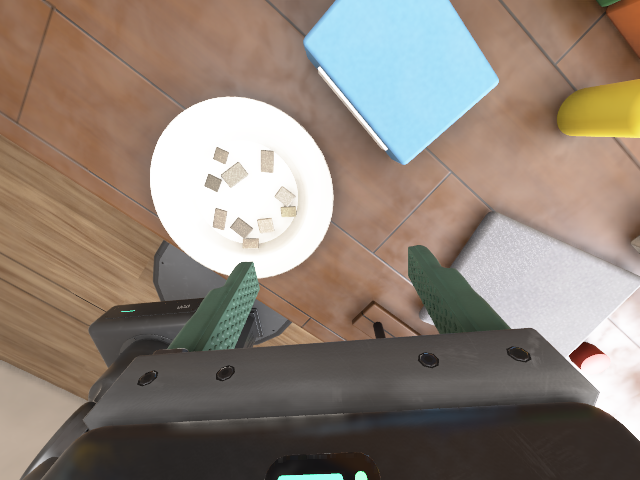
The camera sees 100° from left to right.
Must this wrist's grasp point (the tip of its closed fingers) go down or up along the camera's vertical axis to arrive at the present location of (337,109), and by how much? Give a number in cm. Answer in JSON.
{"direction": "up", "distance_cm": 16.5}

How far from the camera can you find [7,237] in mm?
1211

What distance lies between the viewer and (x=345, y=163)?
0.328 meters

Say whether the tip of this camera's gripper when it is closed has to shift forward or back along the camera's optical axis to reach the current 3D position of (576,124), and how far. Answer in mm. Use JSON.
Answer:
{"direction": "forward", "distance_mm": 115}

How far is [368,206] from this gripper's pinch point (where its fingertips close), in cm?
20.1

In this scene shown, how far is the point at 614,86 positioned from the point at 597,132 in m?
0.039

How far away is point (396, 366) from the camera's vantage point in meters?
0.064

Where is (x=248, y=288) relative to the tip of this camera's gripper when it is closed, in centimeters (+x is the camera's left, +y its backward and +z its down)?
(4.6, 1.4, 1.0)

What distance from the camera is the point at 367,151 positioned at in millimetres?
322

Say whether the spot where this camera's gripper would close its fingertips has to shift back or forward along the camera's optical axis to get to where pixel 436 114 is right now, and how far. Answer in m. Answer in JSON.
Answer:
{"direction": "forward", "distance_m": 0.093}

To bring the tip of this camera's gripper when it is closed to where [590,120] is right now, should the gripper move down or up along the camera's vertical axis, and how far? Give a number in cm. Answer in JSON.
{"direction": "up", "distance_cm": 13.3}

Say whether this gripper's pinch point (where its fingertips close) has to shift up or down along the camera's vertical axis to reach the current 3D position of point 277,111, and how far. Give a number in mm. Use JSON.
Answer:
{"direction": "up", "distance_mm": 154}

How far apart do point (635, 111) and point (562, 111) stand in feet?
0.249

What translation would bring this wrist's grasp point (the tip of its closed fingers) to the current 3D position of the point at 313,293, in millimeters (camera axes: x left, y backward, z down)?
(16, -236, 62)

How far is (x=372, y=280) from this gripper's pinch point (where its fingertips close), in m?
0.239

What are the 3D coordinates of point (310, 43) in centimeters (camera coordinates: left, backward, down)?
(0.8, -23.8, -17.3)

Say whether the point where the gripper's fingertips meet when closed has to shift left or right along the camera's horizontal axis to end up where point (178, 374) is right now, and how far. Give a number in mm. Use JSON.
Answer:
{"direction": "left", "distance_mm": 43}

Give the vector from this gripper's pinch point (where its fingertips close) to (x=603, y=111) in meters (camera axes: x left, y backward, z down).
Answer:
(-0.253, -0.085, -0.135)

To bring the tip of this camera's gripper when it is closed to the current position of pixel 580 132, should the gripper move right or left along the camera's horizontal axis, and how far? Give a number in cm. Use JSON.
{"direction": "right", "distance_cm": 26.5}
